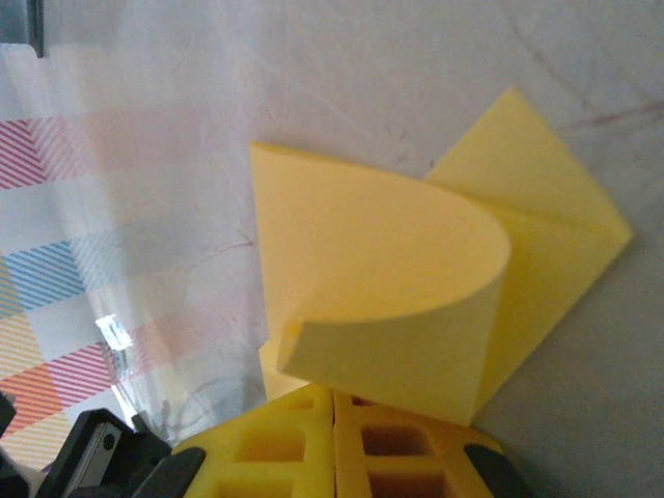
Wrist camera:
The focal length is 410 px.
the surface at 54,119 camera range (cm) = 32.0
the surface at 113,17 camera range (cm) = 14.4
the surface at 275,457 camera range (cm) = 7.0
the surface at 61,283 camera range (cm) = 60.6
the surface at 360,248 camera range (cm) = 7.4
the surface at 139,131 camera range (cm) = 15.9
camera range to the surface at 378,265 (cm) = 7.2
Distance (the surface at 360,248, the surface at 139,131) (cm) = 12.5
